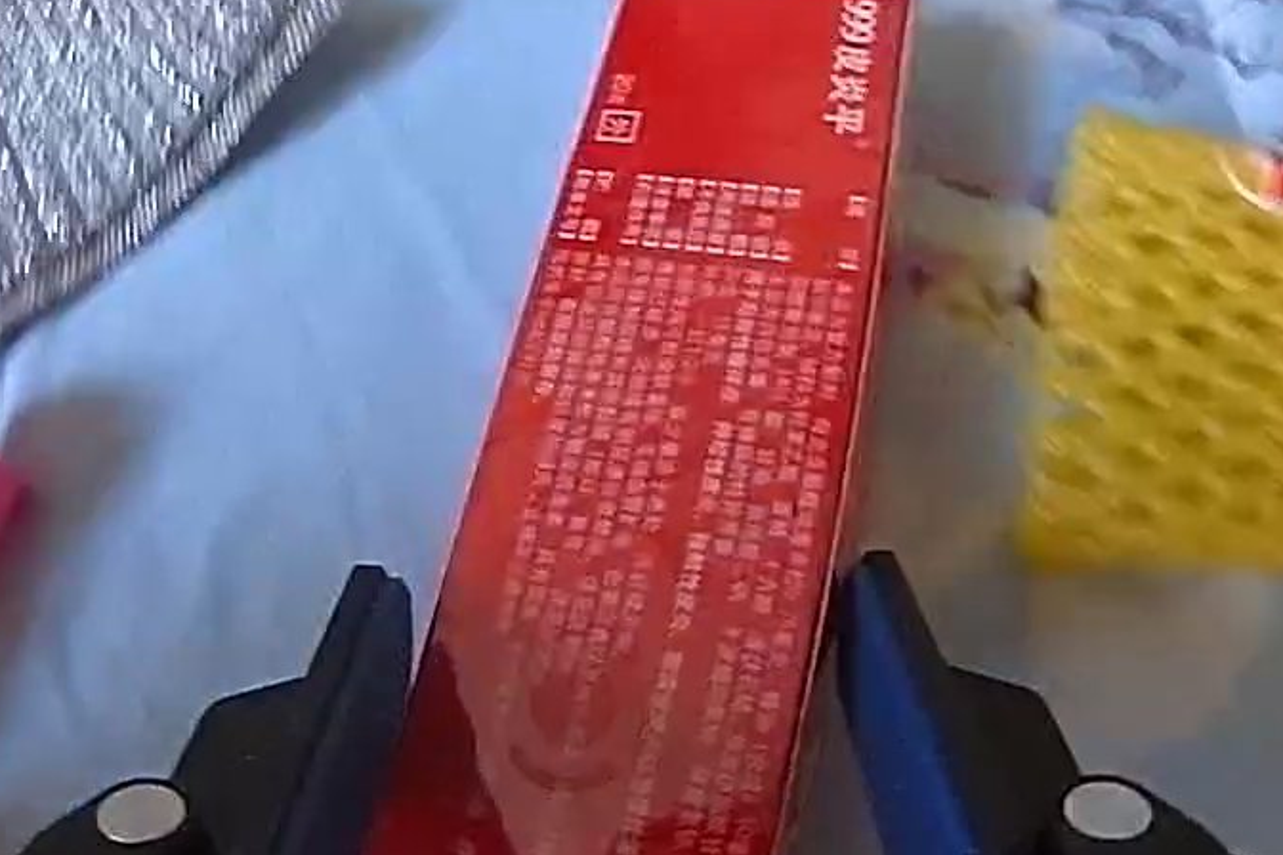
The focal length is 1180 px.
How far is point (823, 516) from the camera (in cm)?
11.7
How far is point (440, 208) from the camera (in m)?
0.176
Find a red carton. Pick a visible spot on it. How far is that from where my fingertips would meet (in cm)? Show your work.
Where the fingertips would meet: at (629, 609), depth ≈ 12.9 cm
Red carton: at (657, 520), depth ≈ 12.0 cm
Ahead = object depth - fingertip depth = 12.0 - 12.9 = -0.9 cm
Right of the fingertips ≈ 0.3 cm
Down from the fingertips ≈ -1.2 cm
Distance = √(ahead² + right² + down²) = √((-0.9)² + 0.3² + (-1.2)²) = 1.5 cm
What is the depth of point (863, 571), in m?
0.115
